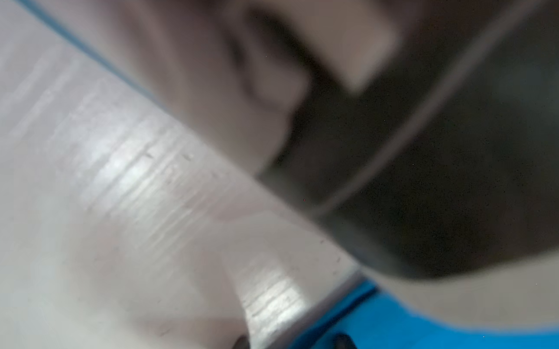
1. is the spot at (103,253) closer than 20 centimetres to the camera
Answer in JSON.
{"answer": true}
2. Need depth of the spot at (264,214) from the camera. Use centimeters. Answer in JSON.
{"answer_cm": 8.0}
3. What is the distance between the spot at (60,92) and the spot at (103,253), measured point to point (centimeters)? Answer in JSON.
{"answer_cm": 3.8}
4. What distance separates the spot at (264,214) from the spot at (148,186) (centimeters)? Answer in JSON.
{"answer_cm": 3.0}
